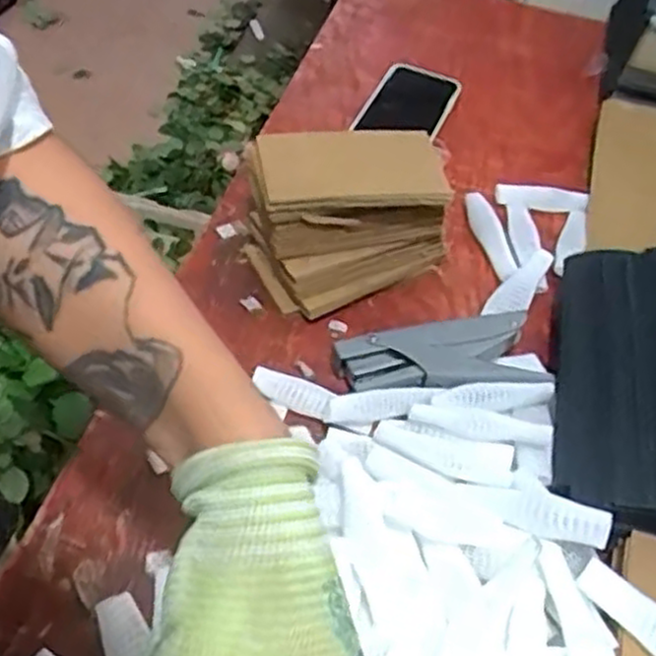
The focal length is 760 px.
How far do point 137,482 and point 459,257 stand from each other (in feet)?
1.097

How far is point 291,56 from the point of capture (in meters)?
2.209

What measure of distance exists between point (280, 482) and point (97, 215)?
135 mm

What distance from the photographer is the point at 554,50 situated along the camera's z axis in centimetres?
90.1

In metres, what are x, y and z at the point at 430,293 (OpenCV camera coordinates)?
(0.084, -0.029, 0.628)

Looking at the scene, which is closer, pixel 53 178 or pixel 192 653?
pixel 192 653

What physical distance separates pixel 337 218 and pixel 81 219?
291 millimetres

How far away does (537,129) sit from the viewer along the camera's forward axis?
79.8 centimetres

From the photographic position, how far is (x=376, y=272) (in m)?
0.609

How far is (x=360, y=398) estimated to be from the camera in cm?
52.8

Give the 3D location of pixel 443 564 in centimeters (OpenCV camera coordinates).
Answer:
(6.5, 13.3, 44.0)

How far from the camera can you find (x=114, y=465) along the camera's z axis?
504 mm

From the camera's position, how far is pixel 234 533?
259mm

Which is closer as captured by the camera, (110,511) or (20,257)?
(20,257)

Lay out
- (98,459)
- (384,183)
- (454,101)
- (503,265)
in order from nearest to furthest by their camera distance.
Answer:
(98,459), (384,183), (503,265), (454,101)

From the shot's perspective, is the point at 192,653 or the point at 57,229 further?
the point at 57,229

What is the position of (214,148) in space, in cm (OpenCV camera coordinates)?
(-28.7, -45.4, 189.3)

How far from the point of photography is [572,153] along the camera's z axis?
0.778 meters

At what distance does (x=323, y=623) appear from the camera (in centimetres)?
25.6

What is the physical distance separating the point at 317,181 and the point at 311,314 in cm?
10.3

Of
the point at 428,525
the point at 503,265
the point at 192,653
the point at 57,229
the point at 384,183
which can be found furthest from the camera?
the point at 503,265

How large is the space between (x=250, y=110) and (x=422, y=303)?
4.957 ft

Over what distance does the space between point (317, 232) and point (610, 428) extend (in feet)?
0.800
